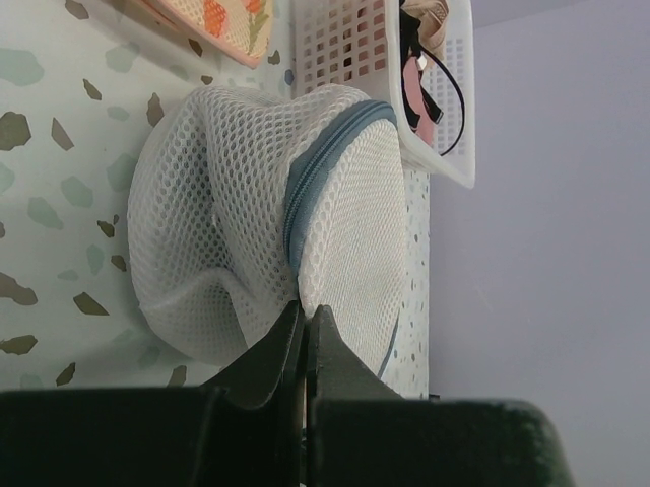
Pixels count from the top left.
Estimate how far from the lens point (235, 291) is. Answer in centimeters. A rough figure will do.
about 17 cm
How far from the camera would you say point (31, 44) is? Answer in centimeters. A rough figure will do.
about 16 cm
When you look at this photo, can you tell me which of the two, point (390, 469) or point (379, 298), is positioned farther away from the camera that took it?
point (379, 298)
